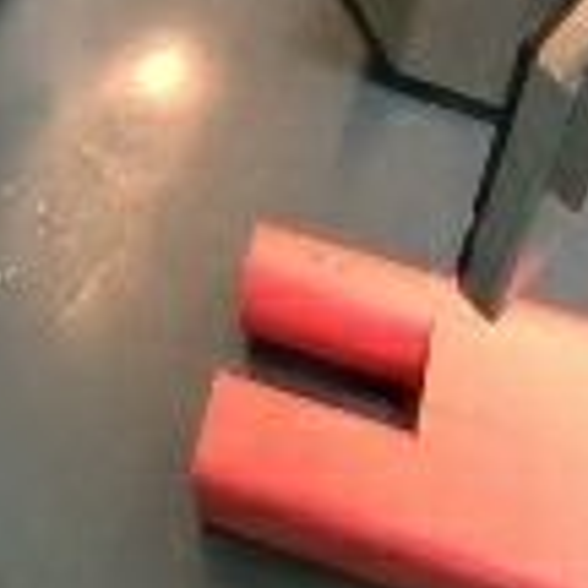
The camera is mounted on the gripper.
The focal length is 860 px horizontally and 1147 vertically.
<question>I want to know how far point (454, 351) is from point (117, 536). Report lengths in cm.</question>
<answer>Approximately 9.2 cm</answer>
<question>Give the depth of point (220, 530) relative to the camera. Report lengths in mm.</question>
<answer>Approximately 220 mm</answer>
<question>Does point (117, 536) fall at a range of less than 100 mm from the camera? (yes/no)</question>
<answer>No</answer>
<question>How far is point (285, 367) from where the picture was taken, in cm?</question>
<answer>Approximately 24.1 cm</answer>
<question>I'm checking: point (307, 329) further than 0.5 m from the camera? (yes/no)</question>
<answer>No</answer>
